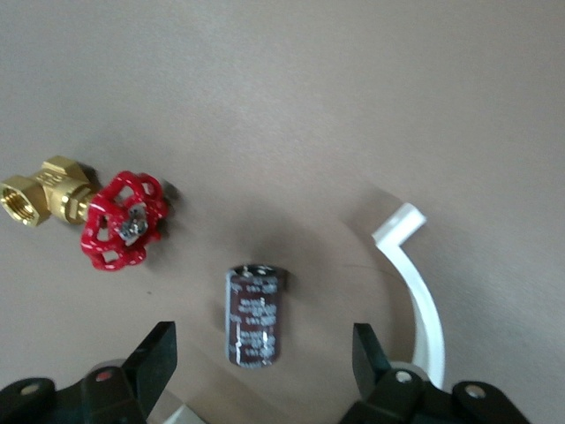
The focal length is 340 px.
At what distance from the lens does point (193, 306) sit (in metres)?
0.20

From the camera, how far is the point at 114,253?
0.557ft

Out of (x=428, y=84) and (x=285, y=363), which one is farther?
(x=285, y=363)

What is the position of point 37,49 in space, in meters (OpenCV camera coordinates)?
(-0.141, -0.095, 0.193)

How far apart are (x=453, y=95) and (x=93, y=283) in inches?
8.97

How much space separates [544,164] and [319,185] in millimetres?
114

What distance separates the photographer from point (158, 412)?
20.7 cm

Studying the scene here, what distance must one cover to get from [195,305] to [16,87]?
16.3cm

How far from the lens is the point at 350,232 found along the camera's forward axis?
0.609ft

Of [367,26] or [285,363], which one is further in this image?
[285,363]

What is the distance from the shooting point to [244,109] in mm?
184

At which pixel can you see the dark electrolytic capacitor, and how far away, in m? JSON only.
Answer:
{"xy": [255, 315], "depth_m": 0.168}

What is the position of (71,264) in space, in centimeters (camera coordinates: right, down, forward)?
(-12.9, 2.9, 20.5)

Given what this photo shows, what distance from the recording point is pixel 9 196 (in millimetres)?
168

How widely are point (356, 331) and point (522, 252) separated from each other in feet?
0.34

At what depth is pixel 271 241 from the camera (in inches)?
7.52

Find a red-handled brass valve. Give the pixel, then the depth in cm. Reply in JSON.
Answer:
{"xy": [120, 221], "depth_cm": 15.3}

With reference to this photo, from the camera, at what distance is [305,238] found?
0.19m
